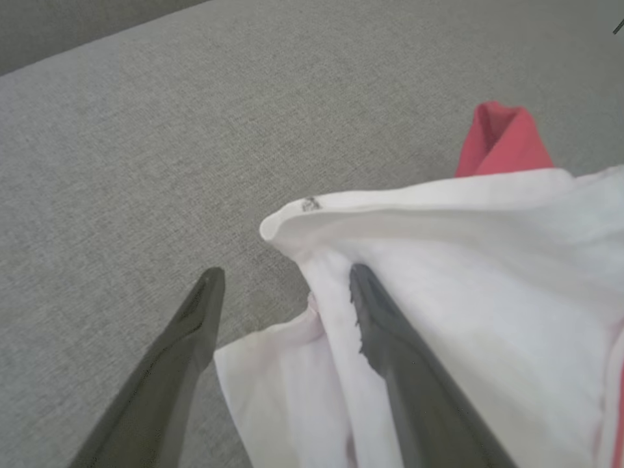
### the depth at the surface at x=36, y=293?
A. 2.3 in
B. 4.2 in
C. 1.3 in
B

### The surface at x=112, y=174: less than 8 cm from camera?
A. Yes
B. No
B

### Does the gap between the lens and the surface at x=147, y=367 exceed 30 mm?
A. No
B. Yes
B

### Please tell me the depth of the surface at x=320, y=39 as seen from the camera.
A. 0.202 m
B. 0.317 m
A

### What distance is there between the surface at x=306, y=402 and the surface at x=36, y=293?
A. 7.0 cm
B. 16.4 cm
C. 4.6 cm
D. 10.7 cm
D

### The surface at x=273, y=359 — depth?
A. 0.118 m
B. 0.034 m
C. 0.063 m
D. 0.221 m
A

